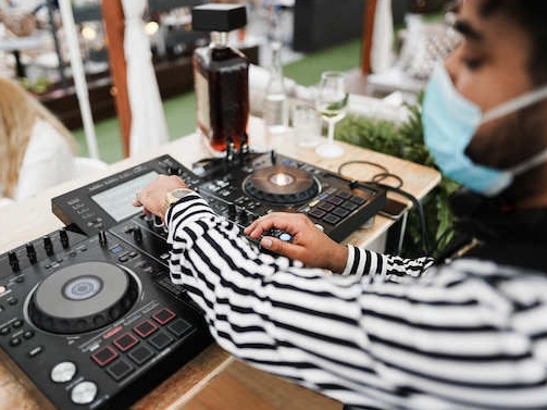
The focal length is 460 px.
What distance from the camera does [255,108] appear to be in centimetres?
238

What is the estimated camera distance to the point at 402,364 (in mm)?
464

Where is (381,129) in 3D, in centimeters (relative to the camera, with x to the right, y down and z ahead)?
(42, -29, 181)

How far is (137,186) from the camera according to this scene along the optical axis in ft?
3.38

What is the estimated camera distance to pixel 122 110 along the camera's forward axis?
8.89 feet

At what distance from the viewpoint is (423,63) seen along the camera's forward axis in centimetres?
429

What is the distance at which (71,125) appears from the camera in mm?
3981

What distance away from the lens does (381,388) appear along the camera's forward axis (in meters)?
0.49

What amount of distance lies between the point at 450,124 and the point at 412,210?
42.6 inches

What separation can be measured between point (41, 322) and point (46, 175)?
129 cm

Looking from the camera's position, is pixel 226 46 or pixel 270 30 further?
pixel 270 30

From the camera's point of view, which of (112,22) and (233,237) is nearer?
(233,237)

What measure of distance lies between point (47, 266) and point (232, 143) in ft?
2.02

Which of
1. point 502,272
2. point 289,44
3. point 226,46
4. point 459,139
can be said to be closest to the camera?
point 502,272

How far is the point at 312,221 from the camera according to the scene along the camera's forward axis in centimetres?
93

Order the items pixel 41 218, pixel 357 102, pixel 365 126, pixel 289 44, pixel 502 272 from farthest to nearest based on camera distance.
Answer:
pixel 289 44, pixel 357 102, pixel 365 126, pixel 41 218, pixel 502 272

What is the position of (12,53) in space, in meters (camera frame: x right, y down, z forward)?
(-2.79, -1.61, 4.81)

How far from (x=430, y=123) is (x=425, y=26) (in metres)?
4.26

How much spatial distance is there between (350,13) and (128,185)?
7044mm

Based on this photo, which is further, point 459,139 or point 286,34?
point 286,34

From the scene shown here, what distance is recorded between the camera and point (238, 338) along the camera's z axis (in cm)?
59

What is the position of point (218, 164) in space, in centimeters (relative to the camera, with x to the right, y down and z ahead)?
(-14, -10, 116)

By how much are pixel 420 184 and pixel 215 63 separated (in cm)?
65
